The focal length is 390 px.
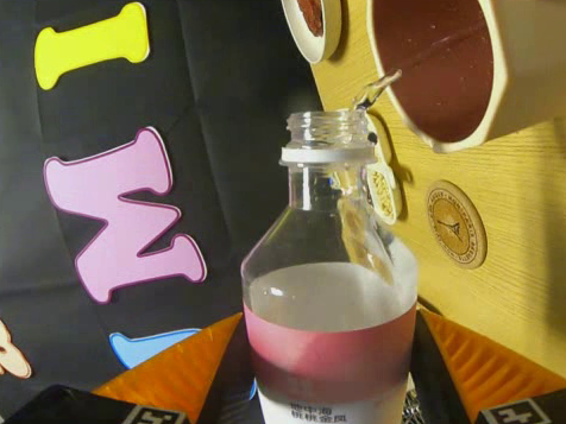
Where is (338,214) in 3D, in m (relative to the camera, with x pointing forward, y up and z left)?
(0.120, -0.001, -0.017)

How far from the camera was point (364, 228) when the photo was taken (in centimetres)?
12.0

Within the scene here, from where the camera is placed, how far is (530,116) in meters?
0.105

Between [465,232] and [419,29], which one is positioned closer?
[419,29]

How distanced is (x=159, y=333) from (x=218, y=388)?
2.525 feet

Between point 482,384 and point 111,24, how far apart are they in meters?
0.932

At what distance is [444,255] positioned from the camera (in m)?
0.384

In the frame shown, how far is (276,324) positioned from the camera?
0.117 meters

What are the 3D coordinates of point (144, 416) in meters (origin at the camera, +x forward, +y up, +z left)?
(0.078, -0.058, 0.035)

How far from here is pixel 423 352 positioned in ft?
0.382

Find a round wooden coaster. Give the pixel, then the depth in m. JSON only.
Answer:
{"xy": [456, 222], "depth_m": 0.329}

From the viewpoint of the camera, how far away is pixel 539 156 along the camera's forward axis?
205 millimetres

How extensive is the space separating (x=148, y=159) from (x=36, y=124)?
30.8 centimetres

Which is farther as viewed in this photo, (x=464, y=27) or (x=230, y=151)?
(x=230, y=151)

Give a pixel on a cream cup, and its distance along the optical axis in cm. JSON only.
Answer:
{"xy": [515, 37], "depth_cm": 8.0}

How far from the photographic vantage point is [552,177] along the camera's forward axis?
7.84 inches

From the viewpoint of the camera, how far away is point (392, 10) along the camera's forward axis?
13.5cm

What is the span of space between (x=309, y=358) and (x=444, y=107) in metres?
0.122

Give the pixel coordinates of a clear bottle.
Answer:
(329, 286)
